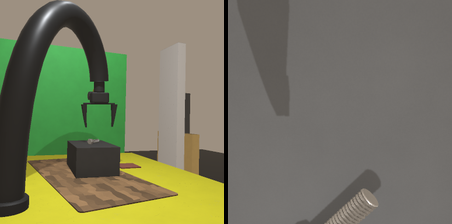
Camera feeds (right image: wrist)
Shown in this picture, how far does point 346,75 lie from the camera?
0.575ft

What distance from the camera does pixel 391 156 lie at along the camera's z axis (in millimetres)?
184

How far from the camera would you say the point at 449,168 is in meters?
0.18

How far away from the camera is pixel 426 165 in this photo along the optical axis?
0.18 metres

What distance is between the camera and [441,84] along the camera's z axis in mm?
173

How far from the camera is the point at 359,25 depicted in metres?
0.17

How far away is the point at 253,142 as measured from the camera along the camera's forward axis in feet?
0.61

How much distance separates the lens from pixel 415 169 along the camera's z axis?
0.18 meters
